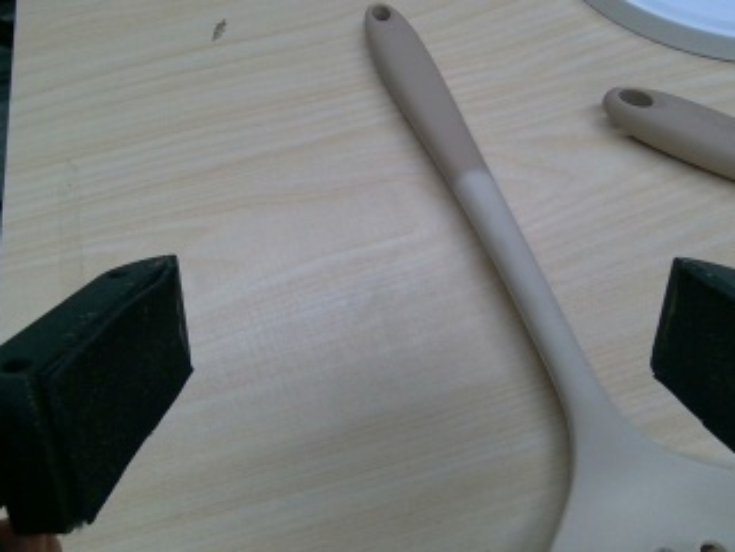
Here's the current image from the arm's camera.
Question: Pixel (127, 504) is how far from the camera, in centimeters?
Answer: 16.8 cm.

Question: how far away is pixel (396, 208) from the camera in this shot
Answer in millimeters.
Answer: 209 mm.

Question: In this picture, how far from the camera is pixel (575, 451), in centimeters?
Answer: 15.2 cm.

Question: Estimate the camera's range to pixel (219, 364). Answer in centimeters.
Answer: 18.7 cm.

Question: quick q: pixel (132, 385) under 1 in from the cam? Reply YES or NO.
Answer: NO.

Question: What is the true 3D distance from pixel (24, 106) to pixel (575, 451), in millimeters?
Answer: 294 mm.

